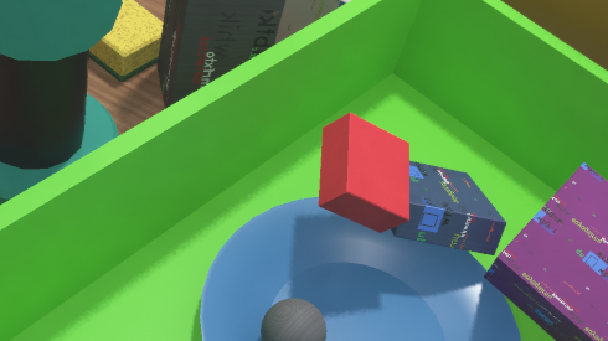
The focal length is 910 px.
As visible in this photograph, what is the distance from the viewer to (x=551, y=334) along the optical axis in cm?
64.2

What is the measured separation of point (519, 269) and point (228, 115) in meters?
0.22

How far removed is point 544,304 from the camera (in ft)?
1.99

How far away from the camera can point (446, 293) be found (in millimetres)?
661

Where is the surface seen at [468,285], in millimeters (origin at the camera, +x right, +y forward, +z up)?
(119, 662, -84)

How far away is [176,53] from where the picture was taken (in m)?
0.68

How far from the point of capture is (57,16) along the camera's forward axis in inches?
20.15

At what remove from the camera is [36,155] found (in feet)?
2.02

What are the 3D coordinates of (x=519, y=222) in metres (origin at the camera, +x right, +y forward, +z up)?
(0.175, 0.739, -0.042)

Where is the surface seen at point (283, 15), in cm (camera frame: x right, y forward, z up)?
(-1.8, 80.1, 13.6)

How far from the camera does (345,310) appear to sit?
0.64 m

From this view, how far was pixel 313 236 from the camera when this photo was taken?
0.67 m

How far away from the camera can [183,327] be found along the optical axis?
604 mm
